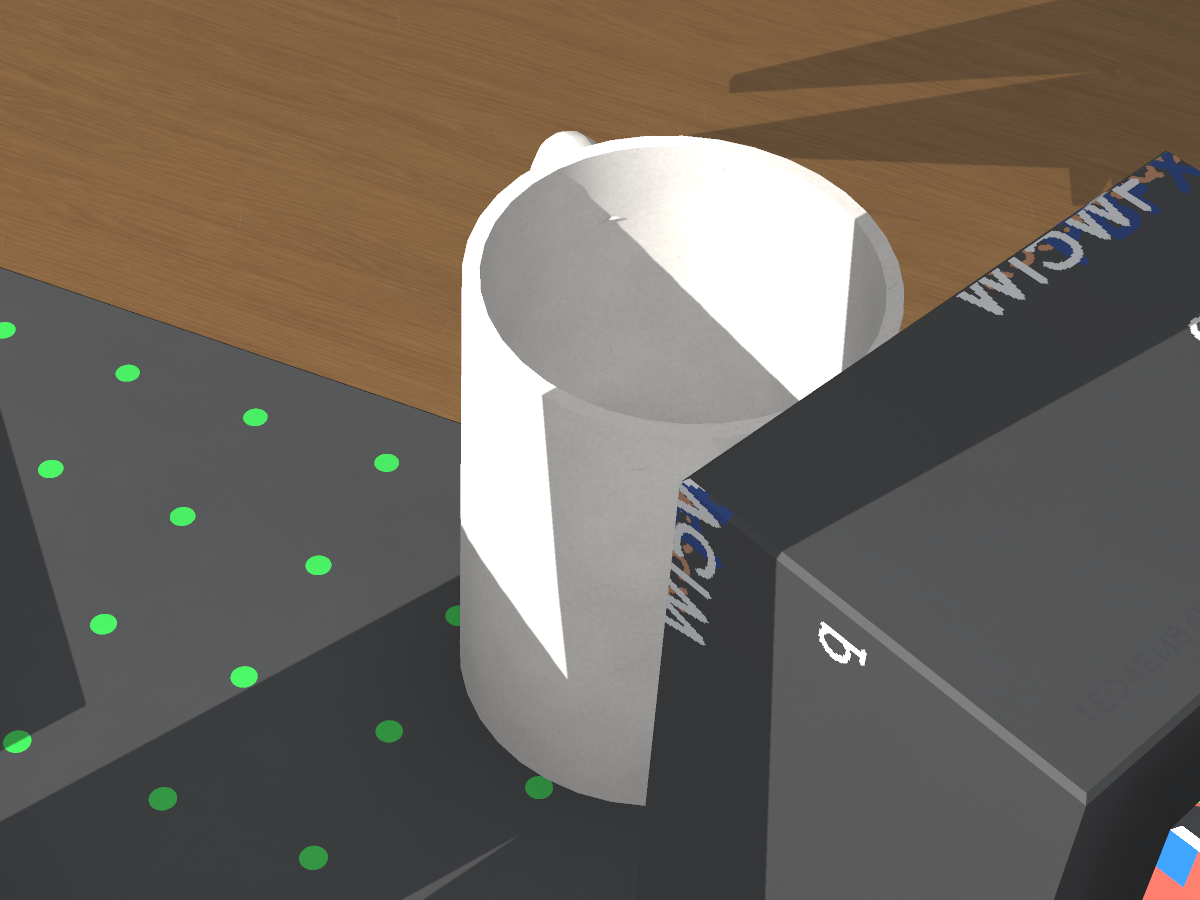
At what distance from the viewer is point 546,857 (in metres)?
0.436

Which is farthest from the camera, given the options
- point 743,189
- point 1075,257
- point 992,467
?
point 743,189

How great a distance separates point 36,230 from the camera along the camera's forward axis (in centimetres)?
160.8

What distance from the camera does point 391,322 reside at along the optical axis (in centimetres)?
156.3

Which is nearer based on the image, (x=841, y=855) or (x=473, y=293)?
(x=841, y=855)

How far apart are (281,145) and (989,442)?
56.60 inches

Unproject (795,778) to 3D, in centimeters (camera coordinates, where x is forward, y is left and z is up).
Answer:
(29.6, -2.5, -4.1)

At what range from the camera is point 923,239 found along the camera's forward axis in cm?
164.5

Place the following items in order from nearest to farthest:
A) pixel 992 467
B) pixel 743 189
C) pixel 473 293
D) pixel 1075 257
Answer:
pixel 992 467
pixel 1075 257
pixel 473 293
pixel 743 189

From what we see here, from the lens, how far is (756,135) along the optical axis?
5.626ft

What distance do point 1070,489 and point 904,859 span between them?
49 mm

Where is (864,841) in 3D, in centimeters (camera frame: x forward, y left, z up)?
(29.1, -3.3, -4.8)

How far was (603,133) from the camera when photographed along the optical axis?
5.604 feet

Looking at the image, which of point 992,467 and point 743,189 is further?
point 743,189

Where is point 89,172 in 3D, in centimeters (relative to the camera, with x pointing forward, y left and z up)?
(165.2, 35.9, 19.5)

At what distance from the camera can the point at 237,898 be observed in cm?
42.7

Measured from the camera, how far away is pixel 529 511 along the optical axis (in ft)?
1.304

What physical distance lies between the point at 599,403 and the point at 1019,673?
0.689 feet

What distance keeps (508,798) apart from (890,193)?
1278mm

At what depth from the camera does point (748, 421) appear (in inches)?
14.72

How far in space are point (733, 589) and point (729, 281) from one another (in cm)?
16.4

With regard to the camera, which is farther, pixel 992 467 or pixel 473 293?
pixel 473 293

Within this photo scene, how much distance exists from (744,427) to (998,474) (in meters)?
0.093
